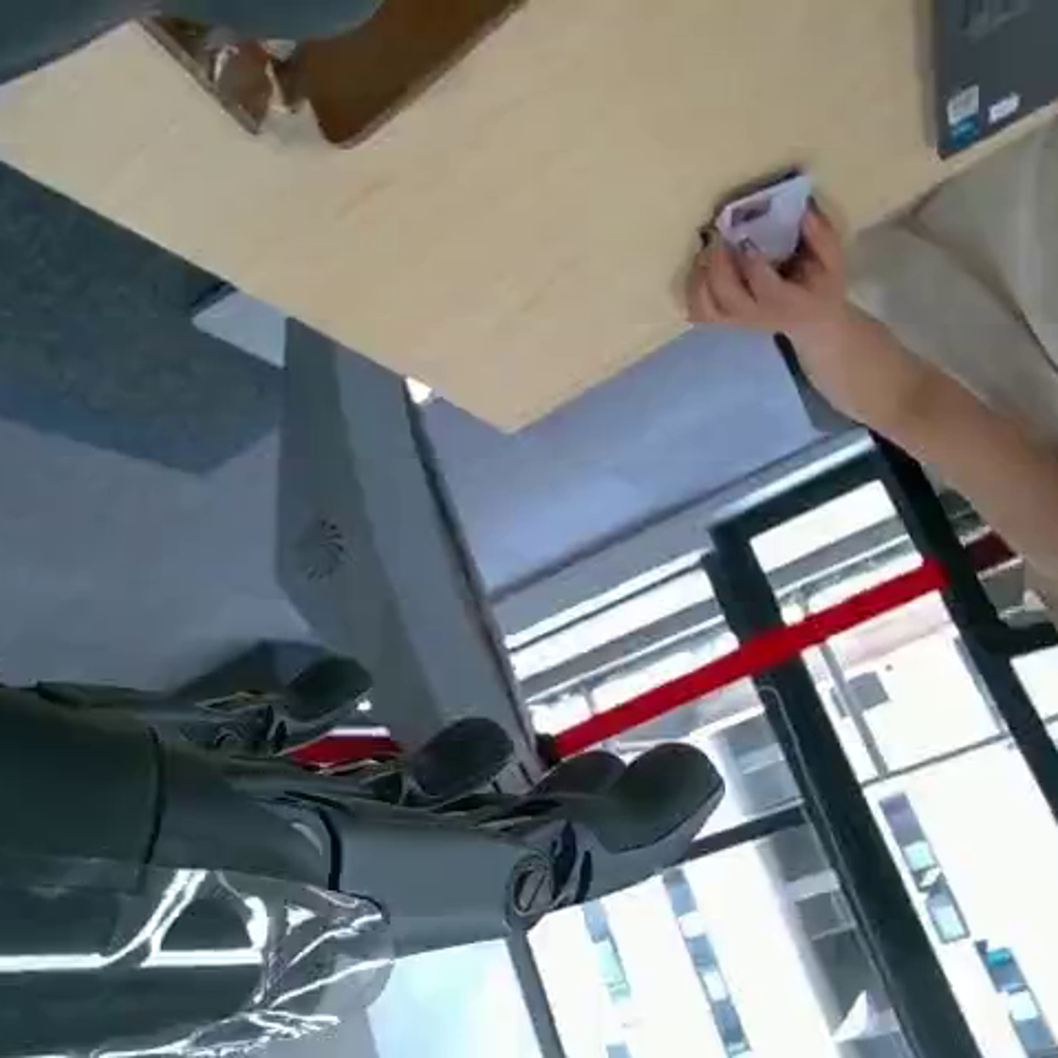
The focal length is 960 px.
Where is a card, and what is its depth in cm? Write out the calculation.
Pixel: (761, 221)
Edges: (731, 243), (806, 211)
Size in pixels = sqrt((806 - 731)**2 + (243 - 211)**2) = 82 px
Real size ~ 4.8 cm
Distance = focal length * real size / size in pixels = 960 * 4.8 / 82 = 56.2 cm
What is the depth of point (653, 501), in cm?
351.3
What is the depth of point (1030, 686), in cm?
330.4
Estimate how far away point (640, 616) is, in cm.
410.1
